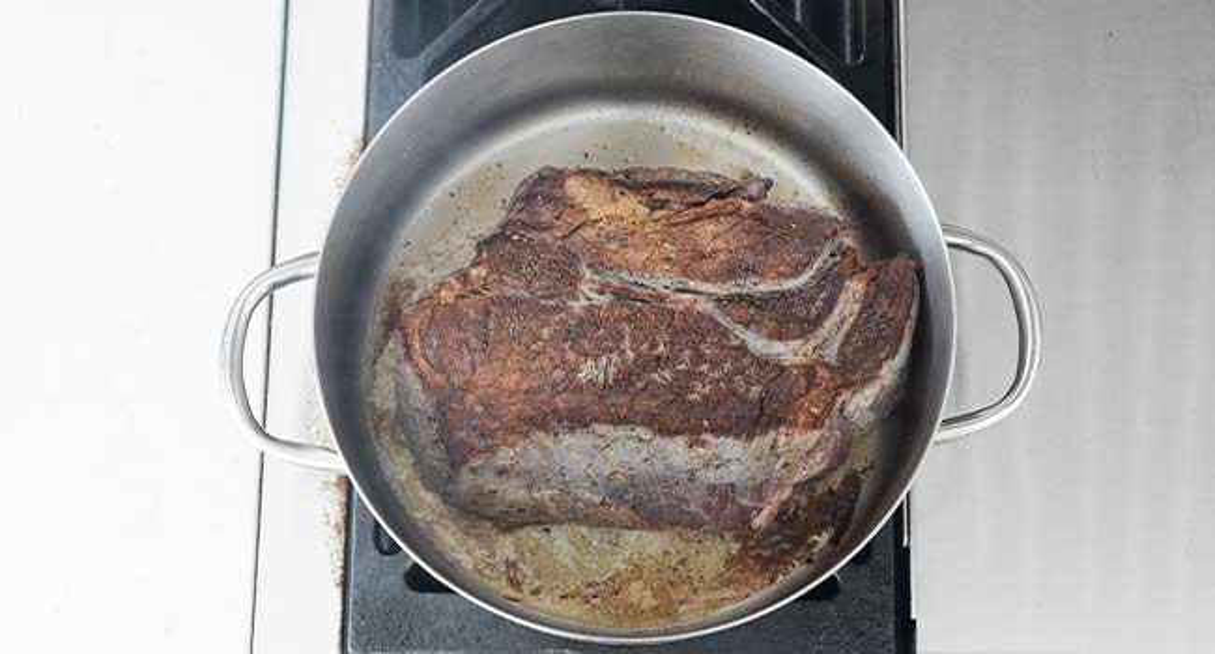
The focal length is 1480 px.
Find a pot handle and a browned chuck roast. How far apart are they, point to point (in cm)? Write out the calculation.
Pot handle: at (238, 365), depth: about 66.0 cm
Browned chuck roast: at (653, 352), depth: about 67.4 cm
Gap in the image plane: about 18.6 cm
Depth gap = 67.4 - 66.0 = 1.4 cm
Total distance = sqrt(gap in the image plane^2 + depth gap^2) = sqrt(18.6^2 + 1.4^2) = 18.7 cm
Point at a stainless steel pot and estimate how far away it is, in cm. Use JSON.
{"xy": [619, 126], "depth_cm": 77.9}
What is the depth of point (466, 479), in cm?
69.7
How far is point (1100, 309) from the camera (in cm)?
77.9
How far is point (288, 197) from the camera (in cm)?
74.3
